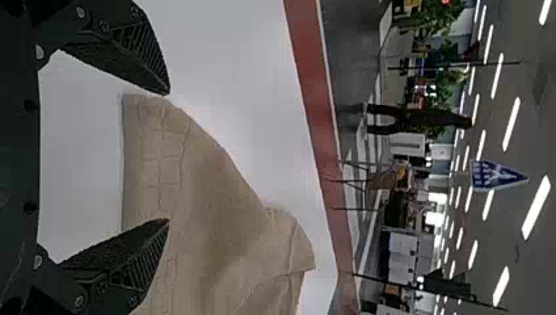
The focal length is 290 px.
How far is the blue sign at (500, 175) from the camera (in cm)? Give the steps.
Actual span ≈ 56.3 cm
Edges: (471, 175), (526, 175)
Span in pixels = 526 − 471 = 55 px
Distance from the camera = focal length × actual span / span in pixels = 290 × 56.3 / 55 = 296.9 cm
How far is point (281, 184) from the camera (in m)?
0.605
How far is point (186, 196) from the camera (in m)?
0.390
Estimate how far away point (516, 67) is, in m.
5.956
